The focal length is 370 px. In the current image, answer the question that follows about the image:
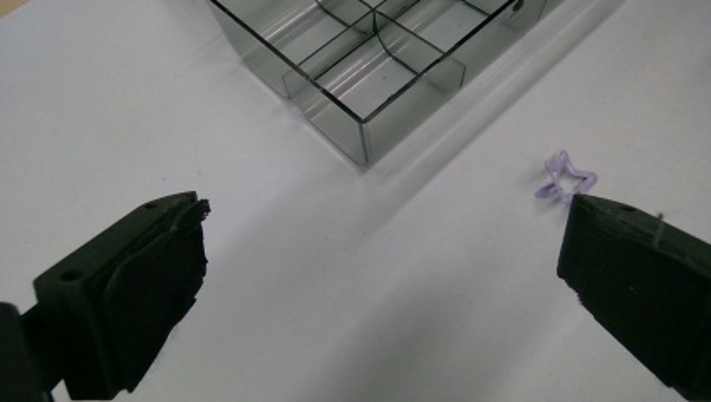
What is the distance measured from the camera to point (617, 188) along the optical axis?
16.0 cm

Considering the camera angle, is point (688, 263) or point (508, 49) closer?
point (688, 263)

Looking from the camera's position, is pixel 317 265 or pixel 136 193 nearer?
pixel 317 265

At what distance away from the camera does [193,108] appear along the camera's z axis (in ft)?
0.69

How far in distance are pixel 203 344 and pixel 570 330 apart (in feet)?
0.49

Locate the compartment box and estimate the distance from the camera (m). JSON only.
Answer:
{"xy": [369, 69], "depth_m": 0.204}

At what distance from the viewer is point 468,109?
0.611ft

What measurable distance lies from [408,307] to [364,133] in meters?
0.07

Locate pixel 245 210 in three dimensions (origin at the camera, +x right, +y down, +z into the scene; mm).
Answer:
(-54, 4, 179)

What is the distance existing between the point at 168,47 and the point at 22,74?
4.03 inches

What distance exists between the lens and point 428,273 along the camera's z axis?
15.5 cm

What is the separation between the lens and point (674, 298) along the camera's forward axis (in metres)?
0.06

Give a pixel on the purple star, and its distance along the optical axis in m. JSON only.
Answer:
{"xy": [564, 178], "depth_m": 0.165}

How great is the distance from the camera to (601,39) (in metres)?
0.19

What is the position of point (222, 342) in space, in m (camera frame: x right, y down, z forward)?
(-0.057, 0.060, 0.154)

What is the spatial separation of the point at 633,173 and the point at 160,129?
0.795 feet

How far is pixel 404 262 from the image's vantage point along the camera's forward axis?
0.16 metres

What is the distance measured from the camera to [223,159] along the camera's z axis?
19.3 cm

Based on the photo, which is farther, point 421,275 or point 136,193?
point 136,193
